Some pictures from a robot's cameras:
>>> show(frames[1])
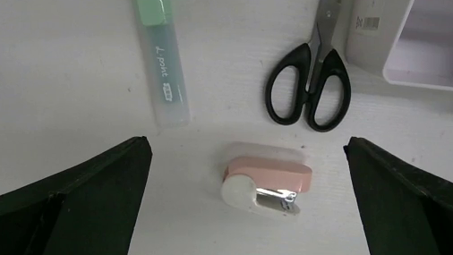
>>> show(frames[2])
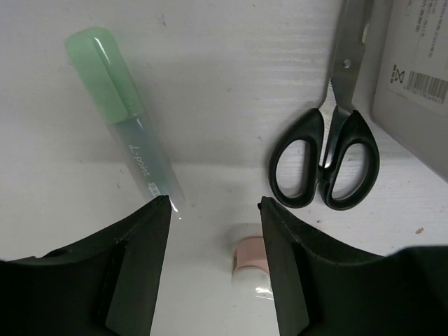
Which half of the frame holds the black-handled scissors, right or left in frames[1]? Right.
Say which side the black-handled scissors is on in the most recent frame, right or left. Right.
